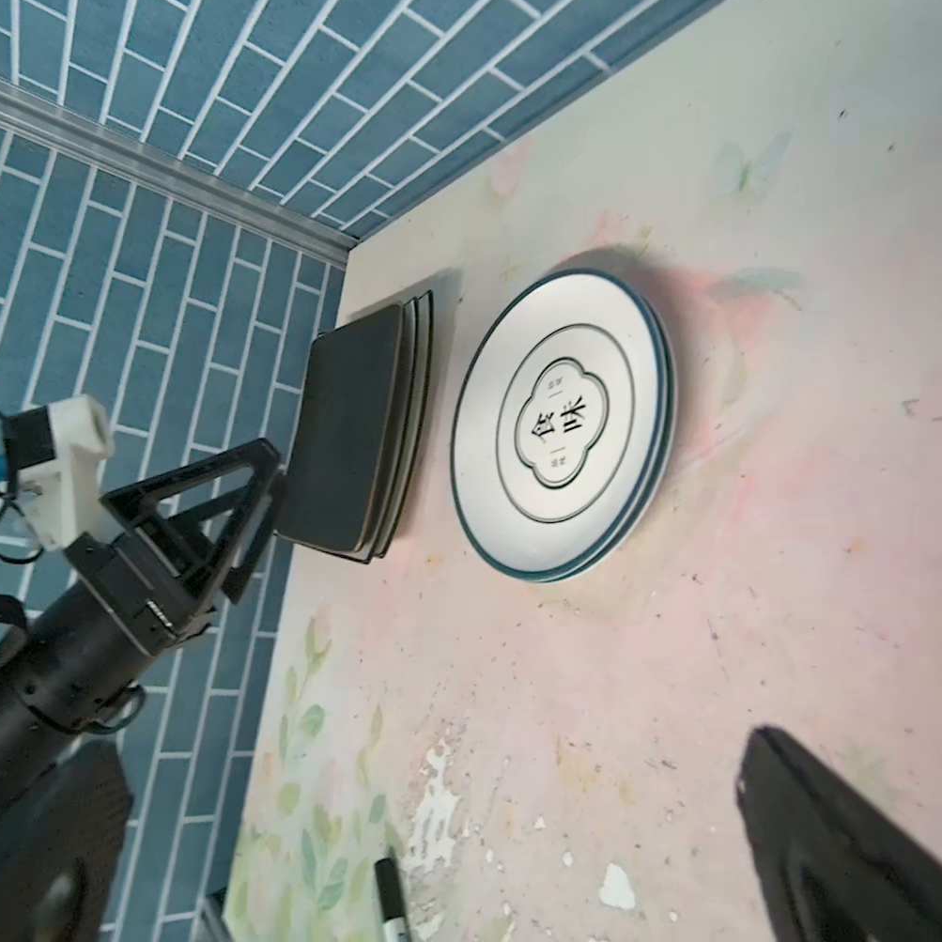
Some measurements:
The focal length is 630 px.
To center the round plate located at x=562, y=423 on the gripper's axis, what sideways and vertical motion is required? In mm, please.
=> Move the gripper 93 mm right and 107 mm down.
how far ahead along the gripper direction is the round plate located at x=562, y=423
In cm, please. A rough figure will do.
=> The round plate located at x=562, y=423 is 30 cm ahead.
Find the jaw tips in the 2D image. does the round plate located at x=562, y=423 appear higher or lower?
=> The round plate located at x=562, y=423 is higher in the 2D image.
